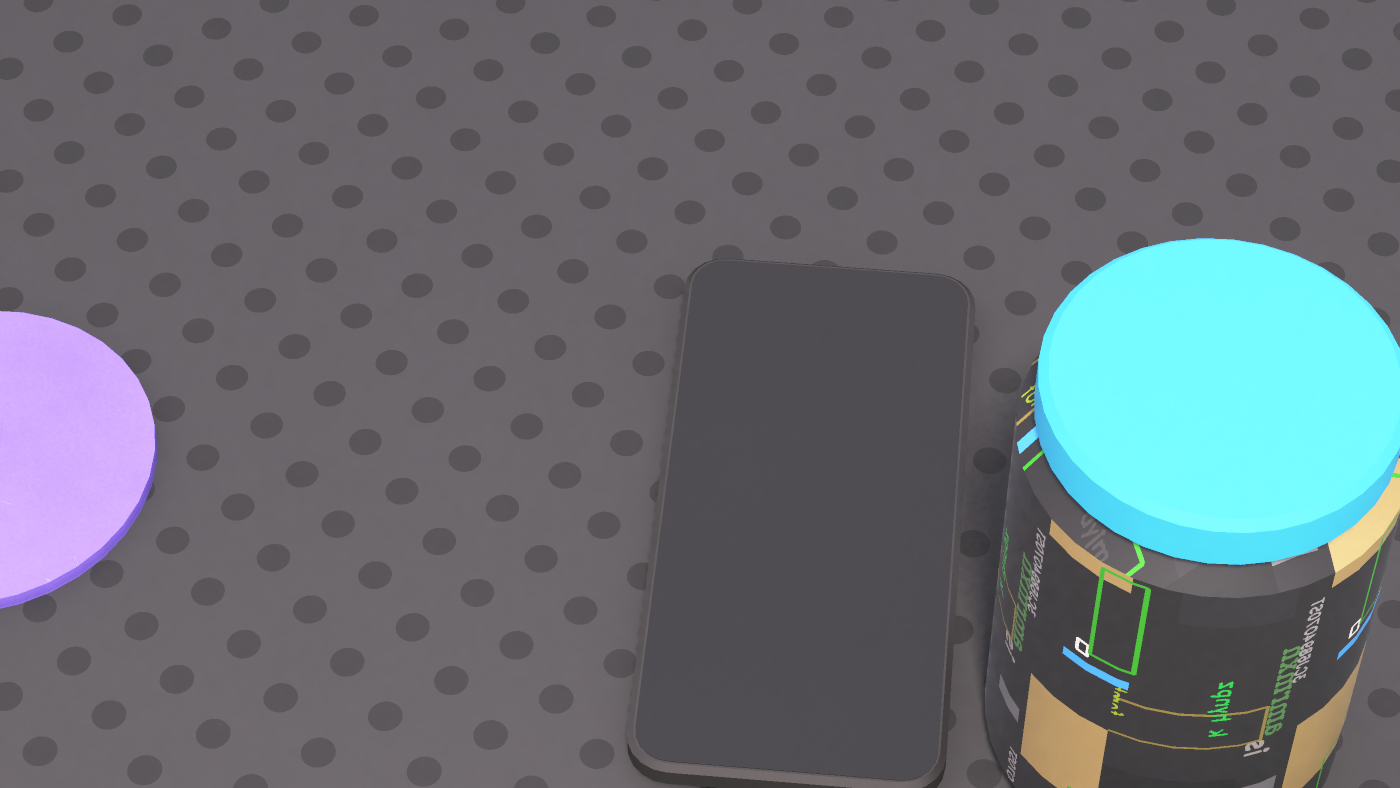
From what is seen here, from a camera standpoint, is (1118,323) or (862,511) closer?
(1118,323)

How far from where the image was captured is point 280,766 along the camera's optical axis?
0.81 m

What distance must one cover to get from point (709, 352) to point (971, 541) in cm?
8.2

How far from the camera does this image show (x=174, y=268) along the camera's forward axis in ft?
2.94

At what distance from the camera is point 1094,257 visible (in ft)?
2.94

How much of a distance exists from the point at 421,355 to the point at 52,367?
0.09 metres

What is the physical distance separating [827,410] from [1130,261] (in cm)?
14.9

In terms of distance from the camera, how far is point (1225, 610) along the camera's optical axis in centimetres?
70.0

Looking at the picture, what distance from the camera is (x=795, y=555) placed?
830mm

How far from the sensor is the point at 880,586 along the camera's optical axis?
82.5 centimetres

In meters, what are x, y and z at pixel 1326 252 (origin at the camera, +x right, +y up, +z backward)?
(0.161, 0.036, -0.897)

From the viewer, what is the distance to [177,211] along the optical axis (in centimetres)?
90.7

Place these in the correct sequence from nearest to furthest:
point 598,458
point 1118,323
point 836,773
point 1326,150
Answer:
1. point 1118,323
2. point 836,773
3. point 598,458
4. point 1326,150

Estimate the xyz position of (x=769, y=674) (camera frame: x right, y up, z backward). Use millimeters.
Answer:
(16, -65, -810)

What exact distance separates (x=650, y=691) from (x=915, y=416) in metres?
0.10

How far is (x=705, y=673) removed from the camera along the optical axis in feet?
2.66
